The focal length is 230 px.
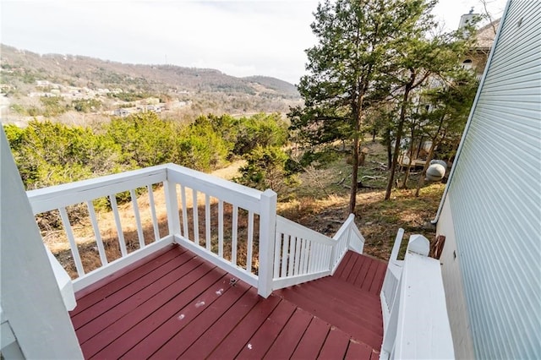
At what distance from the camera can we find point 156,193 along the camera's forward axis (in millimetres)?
9883

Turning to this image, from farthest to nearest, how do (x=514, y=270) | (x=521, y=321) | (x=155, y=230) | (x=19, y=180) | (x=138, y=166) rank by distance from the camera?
1. (x=138, y=166)
2. (x=155, y=230)
3. (x=514, y=270)
4. (x=521, y=321)
5. (x=19, y=180)

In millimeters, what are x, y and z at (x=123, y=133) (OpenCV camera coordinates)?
(-6061, -1939, 9625)

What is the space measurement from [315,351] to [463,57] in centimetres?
893

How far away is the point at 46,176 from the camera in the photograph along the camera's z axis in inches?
244

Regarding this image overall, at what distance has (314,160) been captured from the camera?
26.9ft

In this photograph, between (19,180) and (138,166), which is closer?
(19,180)

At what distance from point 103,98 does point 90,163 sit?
2.26m

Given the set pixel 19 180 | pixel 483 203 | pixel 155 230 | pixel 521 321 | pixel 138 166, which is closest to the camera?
pixel 19 180

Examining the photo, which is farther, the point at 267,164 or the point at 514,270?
the point at 267,164

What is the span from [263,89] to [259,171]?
17822 millimetres

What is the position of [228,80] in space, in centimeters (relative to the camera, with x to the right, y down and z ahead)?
(-406, -964, 2261)

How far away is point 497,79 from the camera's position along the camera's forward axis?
3.96 metres

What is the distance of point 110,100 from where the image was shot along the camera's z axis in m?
9.16

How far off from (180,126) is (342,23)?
10.5m

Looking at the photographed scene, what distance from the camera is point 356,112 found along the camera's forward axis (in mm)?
7547

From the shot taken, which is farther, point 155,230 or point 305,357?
point 155,230

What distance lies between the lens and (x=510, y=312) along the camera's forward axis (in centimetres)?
153

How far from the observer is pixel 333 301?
262 cm

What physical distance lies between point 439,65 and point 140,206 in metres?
10.8

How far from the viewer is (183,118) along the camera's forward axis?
628 inches

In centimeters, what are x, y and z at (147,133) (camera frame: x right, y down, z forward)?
(-545, -204, 1031)

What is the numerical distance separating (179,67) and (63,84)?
15.0 m
